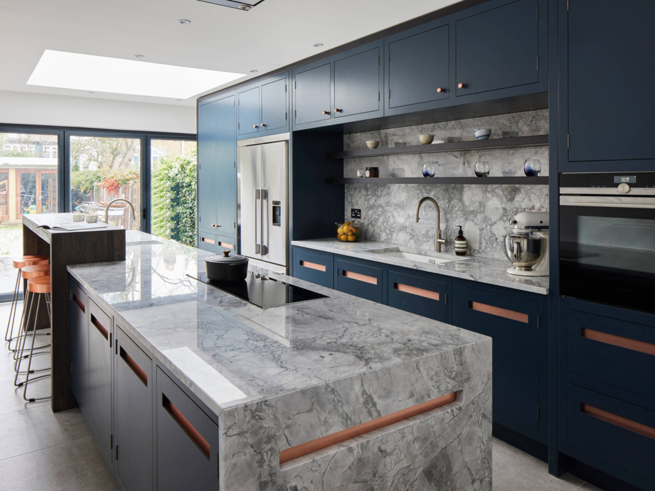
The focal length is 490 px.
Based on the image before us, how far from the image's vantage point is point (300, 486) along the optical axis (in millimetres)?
1246

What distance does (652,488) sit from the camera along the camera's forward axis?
2165 mm

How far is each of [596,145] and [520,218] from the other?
669 mm

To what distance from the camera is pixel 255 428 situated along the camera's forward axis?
1.16 m

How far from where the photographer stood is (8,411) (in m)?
3.17

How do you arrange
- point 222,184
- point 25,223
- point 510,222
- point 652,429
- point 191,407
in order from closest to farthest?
1. point 191,407
2. point 652,429
3. point 510,222
4. point 25,223
5. point 222,184

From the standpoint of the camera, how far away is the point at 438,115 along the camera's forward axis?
349 cm

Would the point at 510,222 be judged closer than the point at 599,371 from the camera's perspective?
No

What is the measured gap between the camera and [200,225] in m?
6.56

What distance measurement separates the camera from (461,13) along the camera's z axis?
3002 millimetres

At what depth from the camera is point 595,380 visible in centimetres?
233

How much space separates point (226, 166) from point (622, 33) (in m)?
4.36

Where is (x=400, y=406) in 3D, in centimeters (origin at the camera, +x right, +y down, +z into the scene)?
(21, 47, 143)

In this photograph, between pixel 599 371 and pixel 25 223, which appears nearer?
pixel 599 371

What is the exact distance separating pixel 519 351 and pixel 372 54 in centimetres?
237

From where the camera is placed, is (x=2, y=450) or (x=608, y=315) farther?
(x=2, y=450)

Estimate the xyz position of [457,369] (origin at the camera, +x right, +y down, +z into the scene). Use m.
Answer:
(0.41, 0.39, 1.56)

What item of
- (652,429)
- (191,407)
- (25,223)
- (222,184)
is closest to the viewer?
(191,407)

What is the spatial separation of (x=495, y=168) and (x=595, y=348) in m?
1.56

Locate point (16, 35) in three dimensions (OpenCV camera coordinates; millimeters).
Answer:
(-2329, -1576, 3696)

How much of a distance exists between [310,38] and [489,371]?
9.90 ft

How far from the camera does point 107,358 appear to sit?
2298 millimetres

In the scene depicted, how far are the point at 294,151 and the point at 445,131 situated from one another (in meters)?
1.44
